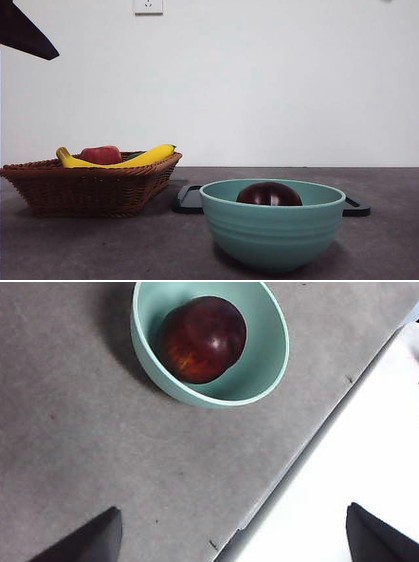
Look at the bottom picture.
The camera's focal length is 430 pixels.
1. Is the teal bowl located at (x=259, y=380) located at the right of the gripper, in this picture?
Yes
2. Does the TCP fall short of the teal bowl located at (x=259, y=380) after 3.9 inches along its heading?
Yes
